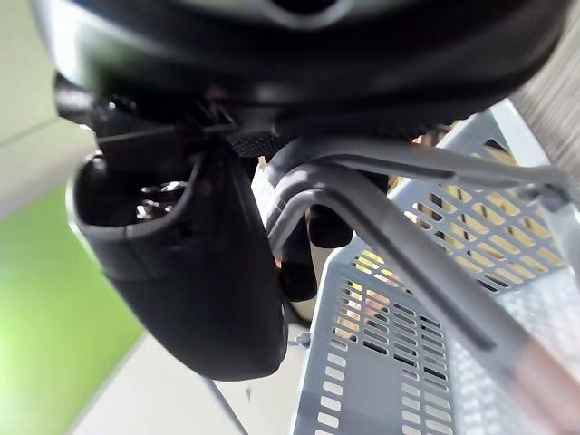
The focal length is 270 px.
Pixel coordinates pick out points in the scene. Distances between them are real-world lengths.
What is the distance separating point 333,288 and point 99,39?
0.314 m

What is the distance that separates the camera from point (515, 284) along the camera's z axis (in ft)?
0.880

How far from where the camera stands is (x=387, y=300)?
33.9 cm

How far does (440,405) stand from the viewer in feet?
0.925

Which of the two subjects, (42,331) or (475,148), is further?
(42,331)

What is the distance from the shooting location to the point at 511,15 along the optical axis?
0.142 feet

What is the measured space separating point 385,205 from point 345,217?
0.011 m

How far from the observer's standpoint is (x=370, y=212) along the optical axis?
7.0cm

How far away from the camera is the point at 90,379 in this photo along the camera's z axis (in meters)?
1.027

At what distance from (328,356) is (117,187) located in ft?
0.889

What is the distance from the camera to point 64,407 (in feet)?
3.137

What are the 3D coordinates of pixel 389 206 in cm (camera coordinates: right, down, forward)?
(2.4, -0.3, 7.1)

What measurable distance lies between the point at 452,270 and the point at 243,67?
6.3 cm

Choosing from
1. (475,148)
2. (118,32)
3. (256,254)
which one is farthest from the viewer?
(475,148)

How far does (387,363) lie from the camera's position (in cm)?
29.3

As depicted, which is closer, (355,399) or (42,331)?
(355,399)

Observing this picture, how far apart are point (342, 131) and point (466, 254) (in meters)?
0.270

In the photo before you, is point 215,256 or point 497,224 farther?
point 497,224

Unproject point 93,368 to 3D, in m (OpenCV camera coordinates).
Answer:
(-0.770, 0.569, 1.047)

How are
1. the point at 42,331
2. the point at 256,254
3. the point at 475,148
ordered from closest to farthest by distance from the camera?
the point at 256,254 → the point at 475,148 → the point at 42,331

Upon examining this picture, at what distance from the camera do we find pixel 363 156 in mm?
73

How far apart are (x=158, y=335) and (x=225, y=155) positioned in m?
0.046

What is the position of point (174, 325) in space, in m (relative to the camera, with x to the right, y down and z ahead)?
(-0.027, 0.024, 0.062)
